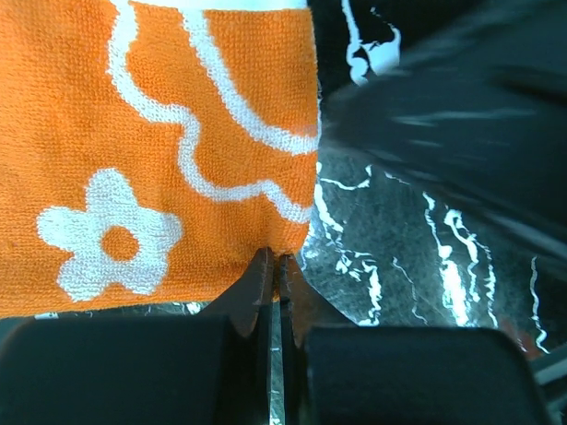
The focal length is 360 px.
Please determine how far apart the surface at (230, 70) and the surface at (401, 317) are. ~14.8 centimetres
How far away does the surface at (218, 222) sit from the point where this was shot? ~13.7 centimetres
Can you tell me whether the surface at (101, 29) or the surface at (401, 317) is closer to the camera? the surface at (101, 29)
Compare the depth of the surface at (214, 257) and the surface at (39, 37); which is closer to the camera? the surface at (39, 37)
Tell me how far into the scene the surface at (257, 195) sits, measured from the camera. ~13.5 centimetres
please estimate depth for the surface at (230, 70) ~12.3 centimetres
